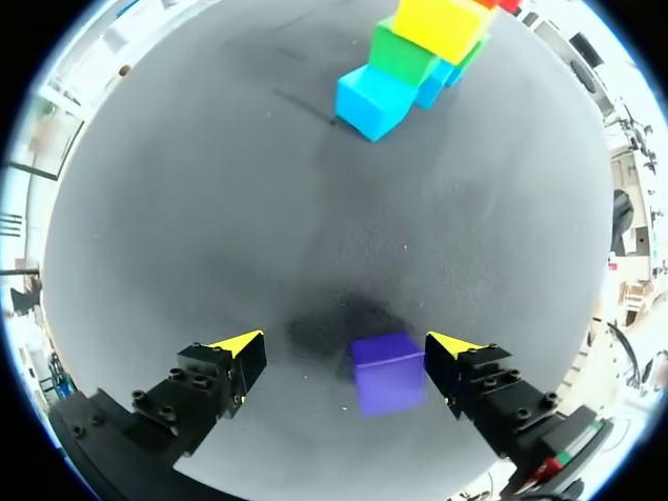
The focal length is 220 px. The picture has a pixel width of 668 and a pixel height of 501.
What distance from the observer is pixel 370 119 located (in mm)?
97

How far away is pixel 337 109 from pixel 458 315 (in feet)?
0.455

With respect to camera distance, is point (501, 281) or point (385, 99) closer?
point (385, 99)

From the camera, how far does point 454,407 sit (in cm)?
6.1

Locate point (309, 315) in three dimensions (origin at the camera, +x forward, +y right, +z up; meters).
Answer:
(0.111, -0.013, -0.033)

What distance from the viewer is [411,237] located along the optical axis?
113 millimetres

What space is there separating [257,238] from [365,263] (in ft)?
0.191

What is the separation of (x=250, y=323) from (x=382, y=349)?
0.070 metres

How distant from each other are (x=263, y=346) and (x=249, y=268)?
43 mm

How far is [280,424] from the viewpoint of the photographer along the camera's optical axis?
0.108 metres

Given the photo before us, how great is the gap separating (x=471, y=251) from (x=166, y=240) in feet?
0.617

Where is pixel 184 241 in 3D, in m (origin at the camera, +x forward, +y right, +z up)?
(0.112, -0.090, 0.006)

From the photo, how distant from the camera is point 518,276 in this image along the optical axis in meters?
0.113

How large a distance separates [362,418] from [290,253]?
110 mm

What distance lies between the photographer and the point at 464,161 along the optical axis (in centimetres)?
11.5

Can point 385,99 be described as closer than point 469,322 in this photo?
Yes

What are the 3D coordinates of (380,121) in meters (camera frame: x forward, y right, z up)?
(0.094, 0.022, 0.064)

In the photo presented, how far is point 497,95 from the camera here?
4.69 inches

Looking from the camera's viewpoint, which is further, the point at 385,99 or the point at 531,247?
the point at 531,247

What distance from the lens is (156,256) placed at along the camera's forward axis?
11.1 cm

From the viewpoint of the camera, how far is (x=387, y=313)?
11.1 cm
